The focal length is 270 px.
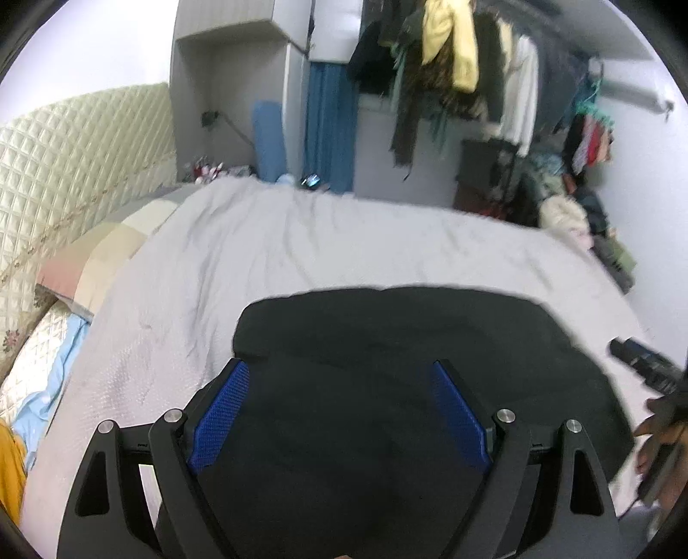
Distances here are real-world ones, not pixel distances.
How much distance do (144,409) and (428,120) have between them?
2289 mm

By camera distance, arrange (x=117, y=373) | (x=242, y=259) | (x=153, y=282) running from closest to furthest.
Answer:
(x=117, y=373)
(x=153, y=282)
(x=242, y=259)

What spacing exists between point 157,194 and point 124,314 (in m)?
0.55

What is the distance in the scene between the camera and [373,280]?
1.771 feet

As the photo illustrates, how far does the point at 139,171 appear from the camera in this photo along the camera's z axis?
2.308 ft

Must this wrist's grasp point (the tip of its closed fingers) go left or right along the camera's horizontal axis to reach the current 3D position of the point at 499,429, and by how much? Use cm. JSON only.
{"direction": "right", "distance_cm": 4.9}

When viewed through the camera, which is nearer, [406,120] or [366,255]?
[366,255]

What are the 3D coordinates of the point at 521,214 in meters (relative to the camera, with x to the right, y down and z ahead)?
(1.426, -0.581, 1.652)

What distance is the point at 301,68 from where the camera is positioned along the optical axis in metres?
1.25

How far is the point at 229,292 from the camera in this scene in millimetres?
465

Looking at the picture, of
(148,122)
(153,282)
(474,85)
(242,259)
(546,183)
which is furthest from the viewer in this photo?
(546,183)

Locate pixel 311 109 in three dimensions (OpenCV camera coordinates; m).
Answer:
(-0.209, -1.430, 1.761)

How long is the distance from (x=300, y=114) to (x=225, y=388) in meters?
1.96

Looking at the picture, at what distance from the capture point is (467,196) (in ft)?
6.59

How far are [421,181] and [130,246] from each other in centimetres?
234.5

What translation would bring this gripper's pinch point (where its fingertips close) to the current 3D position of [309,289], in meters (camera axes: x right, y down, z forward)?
(-0.053, -0.035, 0.368)

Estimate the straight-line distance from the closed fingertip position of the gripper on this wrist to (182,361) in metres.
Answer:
0.28

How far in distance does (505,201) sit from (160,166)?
219.7 cm

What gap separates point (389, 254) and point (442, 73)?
1.04 m

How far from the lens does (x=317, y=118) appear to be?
180.5cm

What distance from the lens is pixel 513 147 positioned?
1.13m

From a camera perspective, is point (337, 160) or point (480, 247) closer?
point (480, 247)

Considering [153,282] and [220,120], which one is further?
[220,120]

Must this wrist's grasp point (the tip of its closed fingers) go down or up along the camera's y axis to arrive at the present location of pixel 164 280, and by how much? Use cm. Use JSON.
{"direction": "up", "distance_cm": 5.1}

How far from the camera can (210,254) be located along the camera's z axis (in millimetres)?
542

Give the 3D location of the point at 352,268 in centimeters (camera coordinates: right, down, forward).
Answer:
(3.1, -4.6, 56.9)

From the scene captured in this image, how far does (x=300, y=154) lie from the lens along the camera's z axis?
1813 mm
